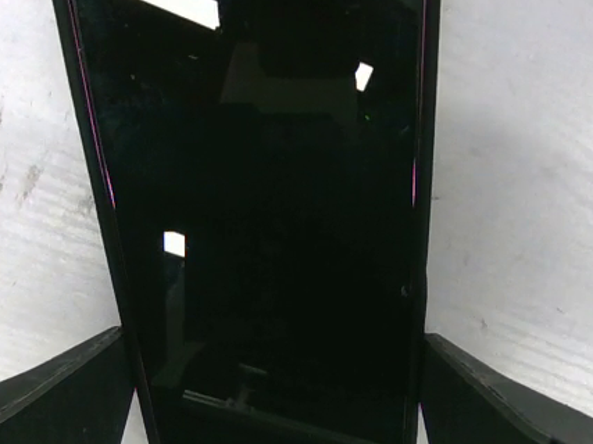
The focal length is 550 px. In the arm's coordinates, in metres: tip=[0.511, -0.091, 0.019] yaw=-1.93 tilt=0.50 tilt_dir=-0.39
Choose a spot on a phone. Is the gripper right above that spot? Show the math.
Phone: pixel (254, 78)
Spot straight below the gripper: (274, 342)
Offset right in the image ≈ -0.003 m
Offset up in the image ≈ 0.067 m
Image right, in the arm's axes = (cos(yaw), sin(yaw)) = (cos(-1.93), sin(-1.93)) = (-0.352, -0.936)
Image up, in the arm's axes = (-sin(yaw), cos(yaw)) = (0.936, -0.352)
Move = offset right × image right + offset up × image up = -0.003 × (-0.352, -0.936) + 0.067 × (0.936, -0.352) = (0.064, -0.021) m
Target = tip + move = (0.511, -0.091) + (0.064, -0.021) = (0.575, -0.112) m
Length of the move = √(0.064² + (-0.021)²) = 0.067 m
Lined up (within 0.02 m)? 0.067 ≥ 0.02, so no
